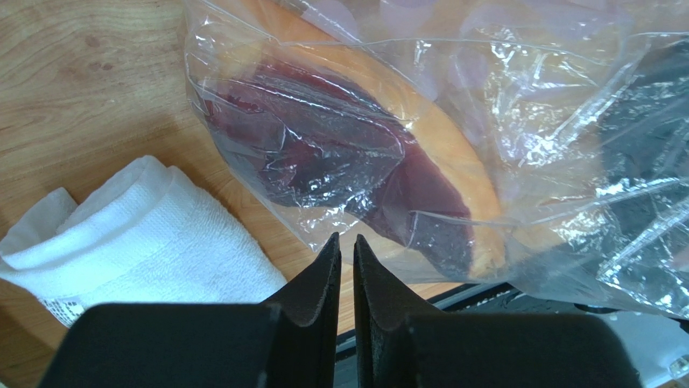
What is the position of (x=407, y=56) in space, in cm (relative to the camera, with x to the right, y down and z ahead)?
(3.2, -7.8, 19.2)

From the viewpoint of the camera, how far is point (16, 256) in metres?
0.139

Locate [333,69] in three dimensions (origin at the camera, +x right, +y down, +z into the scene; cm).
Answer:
(-0.7, -5.4, 14.7)

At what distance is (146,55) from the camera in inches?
6.60

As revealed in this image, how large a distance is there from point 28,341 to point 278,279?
179mm

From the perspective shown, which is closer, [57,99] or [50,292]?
[50,292]

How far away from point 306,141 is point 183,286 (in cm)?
8.9

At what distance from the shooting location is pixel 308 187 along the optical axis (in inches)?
6.25

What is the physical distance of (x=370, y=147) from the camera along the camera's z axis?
6.42 inches

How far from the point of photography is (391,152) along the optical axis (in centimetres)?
16.9

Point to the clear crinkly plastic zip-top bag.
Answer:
(550,120)

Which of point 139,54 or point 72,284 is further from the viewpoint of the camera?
point 139,54

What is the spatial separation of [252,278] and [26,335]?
0.170 m

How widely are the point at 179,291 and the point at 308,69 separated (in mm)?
116

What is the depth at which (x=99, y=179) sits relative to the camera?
19.1 cm

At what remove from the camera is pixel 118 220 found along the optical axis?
0.470 ft

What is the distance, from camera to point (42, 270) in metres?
0.140

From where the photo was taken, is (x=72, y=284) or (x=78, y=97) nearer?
(x=72, y=284)
